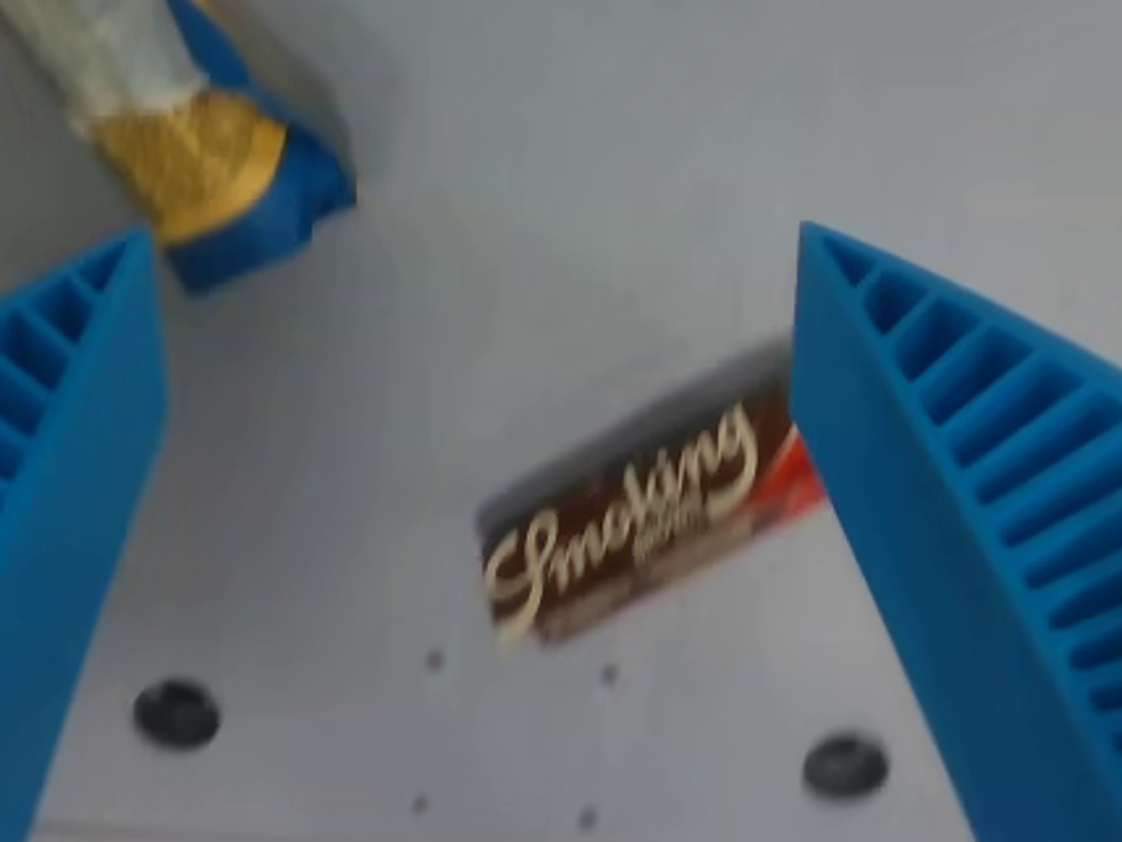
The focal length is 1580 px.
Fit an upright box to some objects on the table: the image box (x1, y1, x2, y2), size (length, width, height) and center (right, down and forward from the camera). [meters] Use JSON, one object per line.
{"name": "brown rolling paper pack", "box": [482, 380, 823, 643], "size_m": [0.067, 0.020, 0.023], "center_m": [0.016, 0.018, 0.307]}

